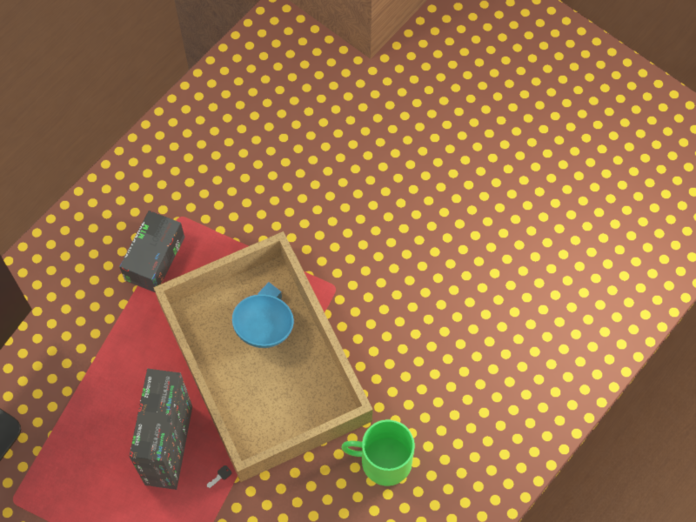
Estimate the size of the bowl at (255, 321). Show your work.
Actual size ~ 11.0 cm
Edge pixels: (232, 321), (292, 321)
Size in the image = 292 - 232 = 60 px
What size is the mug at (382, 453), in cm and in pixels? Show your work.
Actual size ~ 10.5 cm
Edge pixels: (364, 470), (408, 429)
Size in the image = sqrt((408 - 364)**2 + (470 - 429)**2) = 60 px
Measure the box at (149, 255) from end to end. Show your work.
Actual size ~ 13.6 cm
Edge pixels: (136, 284), (168, 218)
Size in the image = sqrt((168 - 136)**2 + (284 - 218)**2) = 73 px
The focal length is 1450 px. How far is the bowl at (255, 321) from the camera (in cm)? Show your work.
Distance from the camera = focal length * actual size / size in the image = 1450 * 11.0 / 60 = 265.8 cm
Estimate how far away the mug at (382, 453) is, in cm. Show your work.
Distance from the camera = focal length * actual size / size in the image = 1450 * 10.5 / 60 = 253.8 cm
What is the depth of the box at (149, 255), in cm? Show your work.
Distance from the camera = focal length * actual size / size in the image = 1450 * 13.6 / 73 = 270.1 cm
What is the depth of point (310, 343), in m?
2.669
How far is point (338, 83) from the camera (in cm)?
288.6
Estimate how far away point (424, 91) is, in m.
2.878
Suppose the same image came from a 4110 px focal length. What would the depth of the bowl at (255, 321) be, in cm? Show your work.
Distance from the camera = focal length * actual size / size in the image = 4110 * 11.0 / 60 = 753.5 cm
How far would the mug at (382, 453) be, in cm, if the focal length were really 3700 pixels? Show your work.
Distance from the camera = focal length * actual size / size in the image = 3700 * 10.5 / 60 = 647.5 cm
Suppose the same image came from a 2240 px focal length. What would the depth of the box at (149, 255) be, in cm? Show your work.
Distance from the camera = focal length * actual size / size in the image = 2240 * 13.6 / 73 = 417.3 cm
